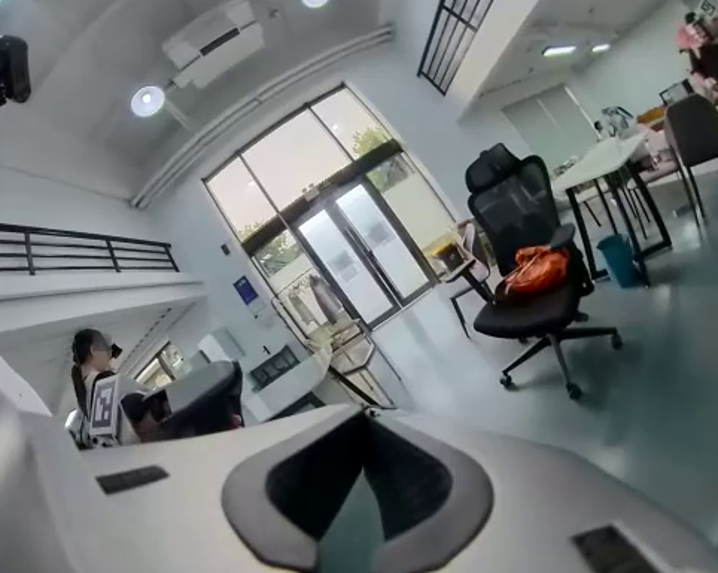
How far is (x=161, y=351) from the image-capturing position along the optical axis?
3920 mm

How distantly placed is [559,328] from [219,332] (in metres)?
4.420

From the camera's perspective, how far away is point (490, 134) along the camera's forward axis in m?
3.588

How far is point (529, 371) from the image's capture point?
106.5 cm

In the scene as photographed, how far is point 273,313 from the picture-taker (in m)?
3.751

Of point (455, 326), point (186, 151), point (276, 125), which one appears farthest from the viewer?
point (276, 125)

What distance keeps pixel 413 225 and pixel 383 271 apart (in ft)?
3.401

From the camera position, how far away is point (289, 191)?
397.3 cm

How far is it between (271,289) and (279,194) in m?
1.809

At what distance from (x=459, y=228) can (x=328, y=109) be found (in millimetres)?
3564

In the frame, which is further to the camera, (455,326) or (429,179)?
(429,179)

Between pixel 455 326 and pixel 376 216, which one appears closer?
pixel 455 326

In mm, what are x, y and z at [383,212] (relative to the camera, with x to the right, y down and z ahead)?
(448, -1371, 3997)

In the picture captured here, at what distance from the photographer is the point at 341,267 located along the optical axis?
13.254 ft

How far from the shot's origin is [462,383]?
1391 mm

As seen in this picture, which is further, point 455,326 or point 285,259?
point 285,259

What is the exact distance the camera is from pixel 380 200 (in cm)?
398.8

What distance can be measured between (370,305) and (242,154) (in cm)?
400.2

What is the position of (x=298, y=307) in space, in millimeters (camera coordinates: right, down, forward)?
(-1043, 358, 3791)

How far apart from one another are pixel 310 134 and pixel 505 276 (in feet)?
14.454

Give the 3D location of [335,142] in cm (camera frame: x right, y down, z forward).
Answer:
(-45.3, -280.5, 392.8)

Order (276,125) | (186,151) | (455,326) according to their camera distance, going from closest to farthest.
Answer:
(455,326) < (186,151) < (276,125)

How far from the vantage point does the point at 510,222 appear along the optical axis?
1.095 m
